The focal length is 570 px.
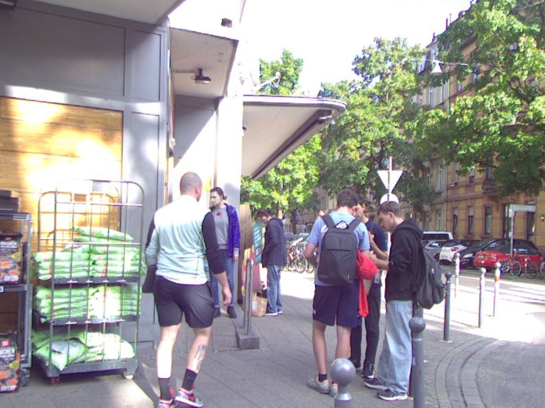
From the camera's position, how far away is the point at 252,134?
13300 mm

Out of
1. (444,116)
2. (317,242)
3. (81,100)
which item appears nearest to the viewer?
(317,242)

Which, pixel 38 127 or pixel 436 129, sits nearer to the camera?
pixel 38 127

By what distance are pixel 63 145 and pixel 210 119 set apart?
4392mm

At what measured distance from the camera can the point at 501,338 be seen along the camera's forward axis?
8482mm

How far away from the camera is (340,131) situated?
46519mm

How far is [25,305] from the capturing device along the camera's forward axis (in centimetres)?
477

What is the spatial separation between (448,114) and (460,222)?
836 inches

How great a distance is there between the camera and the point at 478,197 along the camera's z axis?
43.2 m

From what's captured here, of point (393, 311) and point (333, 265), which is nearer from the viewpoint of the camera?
point (333, 265)

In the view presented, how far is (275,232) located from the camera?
30.4 feet

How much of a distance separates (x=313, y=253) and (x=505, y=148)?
22671mm

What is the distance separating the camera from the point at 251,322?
792 cm

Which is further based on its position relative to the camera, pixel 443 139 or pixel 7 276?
pixel 443 139

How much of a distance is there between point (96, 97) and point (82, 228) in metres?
1.45

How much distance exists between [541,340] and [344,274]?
197 inches

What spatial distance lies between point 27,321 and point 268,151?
12.0 m

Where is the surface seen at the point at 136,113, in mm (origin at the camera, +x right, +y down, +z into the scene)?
(-1413, -892, 5832)

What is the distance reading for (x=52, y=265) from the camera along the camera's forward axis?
458cm

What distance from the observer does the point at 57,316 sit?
15.2 feet

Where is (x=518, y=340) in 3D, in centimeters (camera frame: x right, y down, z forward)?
(344, 187, 831)

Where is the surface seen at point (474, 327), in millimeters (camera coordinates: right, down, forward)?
(3157, 1885, 9253)

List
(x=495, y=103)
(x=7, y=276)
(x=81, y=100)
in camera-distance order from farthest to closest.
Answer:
(x=495, y=103) > (x=81, y=100) > (x=7, y=276)
